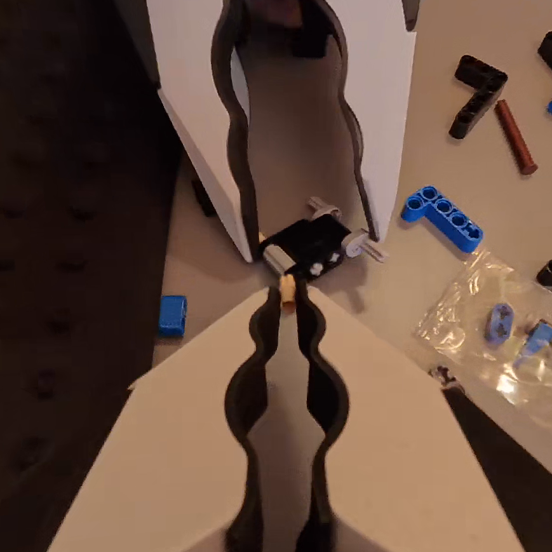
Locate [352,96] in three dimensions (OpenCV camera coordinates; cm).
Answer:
(2.4, -5.3, 16.6)

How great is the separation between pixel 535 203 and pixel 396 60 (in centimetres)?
9.4

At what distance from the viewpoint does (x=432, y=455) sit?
77 millimetres

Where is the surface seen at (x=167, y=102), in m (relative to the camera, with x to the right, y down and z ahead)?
(-0.035, -0.054, 0.177)

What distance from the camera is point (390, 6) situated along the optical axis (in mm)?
159

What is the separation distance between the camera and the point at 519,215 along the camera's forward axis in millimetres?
210

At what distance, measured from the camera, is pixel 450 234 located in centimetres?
20.2

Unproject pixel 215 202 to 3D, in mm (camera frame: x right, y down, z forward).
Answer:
(-21, -24, 187)

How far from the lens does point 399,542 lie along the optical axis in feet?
0.208

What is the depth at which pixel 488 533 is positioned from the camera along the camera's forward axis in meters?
0.064

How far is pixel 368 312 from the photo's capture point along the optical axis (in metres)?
0.188

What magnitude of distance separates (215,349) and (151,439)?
0.088ft

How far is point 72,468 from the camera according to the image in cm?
7.6

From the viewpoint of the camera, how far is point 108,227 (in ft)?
0.604
